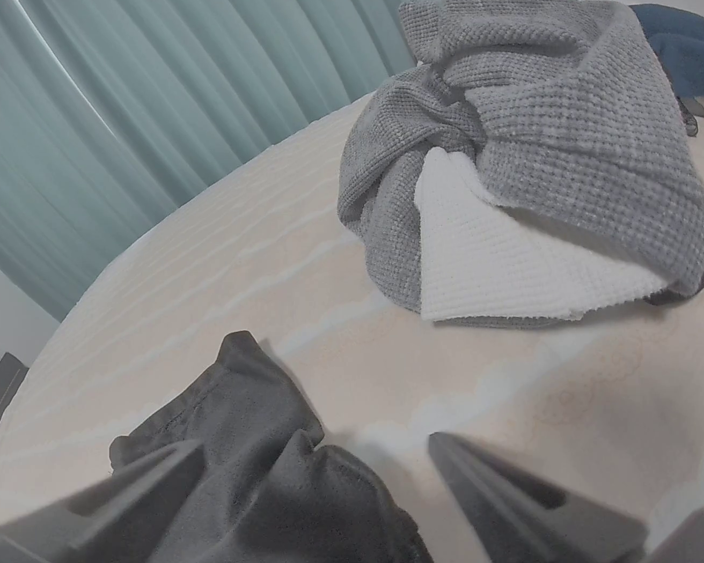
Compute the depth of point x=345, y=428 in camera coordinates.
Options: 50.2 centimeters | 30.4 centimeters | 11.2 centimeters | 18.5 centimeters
11.2 centimeters
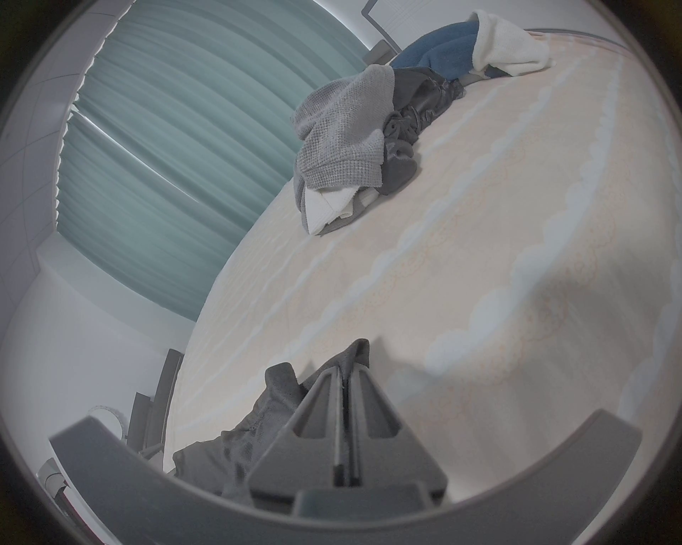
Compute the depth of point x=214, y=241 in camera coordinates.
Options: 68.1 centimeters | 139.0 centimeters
139.0 centimeters
